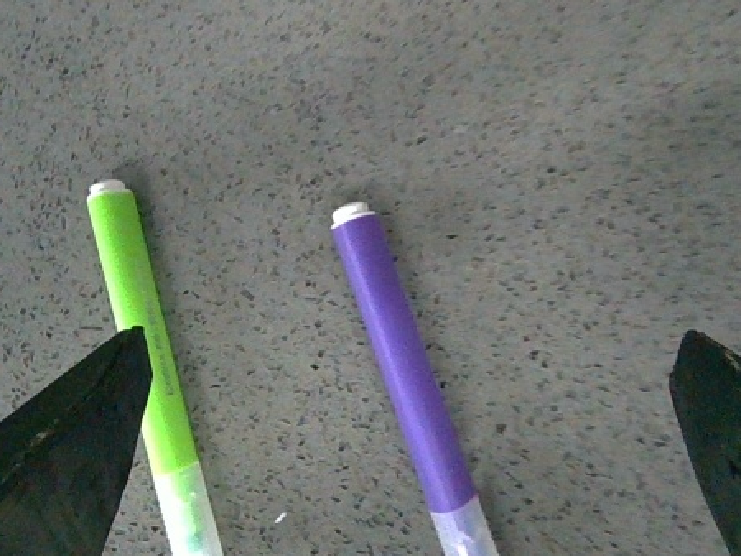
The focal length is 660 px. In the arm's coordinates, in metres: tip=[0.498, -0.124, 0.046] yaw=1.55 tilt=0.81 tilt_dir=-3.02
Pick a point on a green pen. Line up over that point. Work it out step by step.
Green pen: pixel (198, 553)
Spot straight below the gripper: (417, 382)
Gap right in the picture ≈ -0.068 m
Gap up in the picture ≈ -0.052 m
Picture right, in the arm's axes = (cos(yaw), sin(yaw)) = (cos(1.55), sin(1.55)) = (0.021, 1.000)
Picture up, in the arm's axes = (-sin(yaw), cos(yaw)) = (-1.000, 0.021)
Move = gap right · picture right + gap up · picture up = -0.068 · (0.021, 1.000) + (-0.052) · (-1.000, 0.021) = (0.051, -0.069) m
New position = tip + move = (0.498, -0.124) + (0.051, -0.069) = (0.549, -0.193) m
Length of the move = √(0.051² + (-0.069)²) = 0.086 m
Lined up to begin with (within 0.02 m)? 0.086 ≥ 0.02, so no
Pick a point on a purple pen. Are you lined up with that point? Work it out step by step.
Purple pen: pixel (471, 555)
Spot straight below the gripper: (417, 382)
Gap right in the picture ≈ 0.015 m
Gap up in the picture ≈ -0.049 m
Picture right, in the arm's axes = (cos(yaw), sin(yaw)) = (cos(1.55), sin(1.55)) = (0.021, 1.000)
Picture up, in the arm's axes = (-sin(yaw), cos(yaw)) = (-1.000, 0.021)
Move = gap right · picture right + gap up · picture up = 0.015 · (0.021, 1.000) + (-0.049) · (-1.000, 0.021) = (0.049, 0.014) m
New position = tip + move = (0.498, -0.124) + (0.049, 0.014) = (0.547, -0.110) m
Length of the move = √(0.049² + 0.014²) = 0.051 m
Lined up (within 0.02 m)? 0.051 ≥ 0.02, so no
